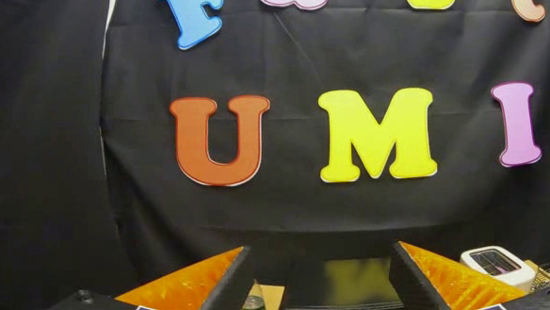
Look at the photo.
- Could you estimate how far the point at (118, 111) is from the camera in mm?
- roughly 925 mm
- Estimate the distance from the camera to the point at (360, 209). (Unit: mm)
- roughly 858 mm
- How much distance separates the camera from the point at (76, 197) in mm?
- roughly 810 mm
